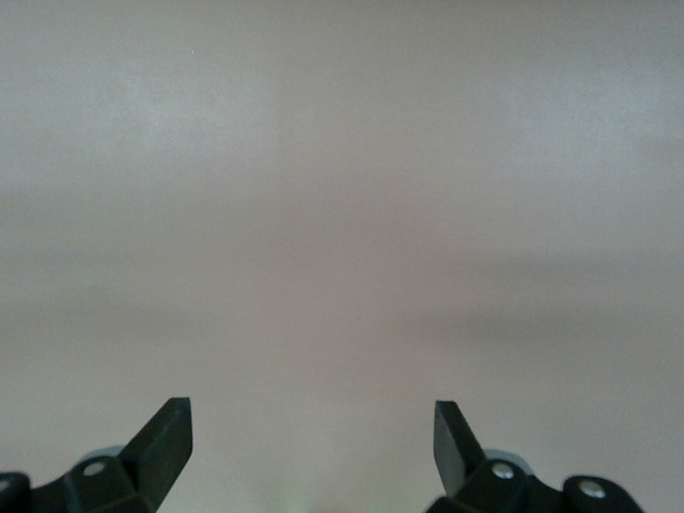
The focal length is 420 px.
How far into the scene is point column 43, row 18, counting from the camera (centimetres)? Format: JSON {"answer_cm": 50.8}
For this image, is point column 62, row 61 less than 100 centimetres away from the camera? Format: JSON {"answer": true}
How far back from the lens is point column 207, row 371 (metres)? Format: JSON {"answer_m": 0.614}
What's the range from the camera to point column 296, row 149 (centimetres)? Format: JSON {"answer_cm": 54.0}
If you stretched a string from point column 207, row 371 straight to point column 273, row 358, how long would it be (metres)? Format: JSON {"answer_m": 0.101}
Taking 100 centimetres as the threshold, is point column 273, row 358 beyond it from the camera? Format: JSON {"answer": false}
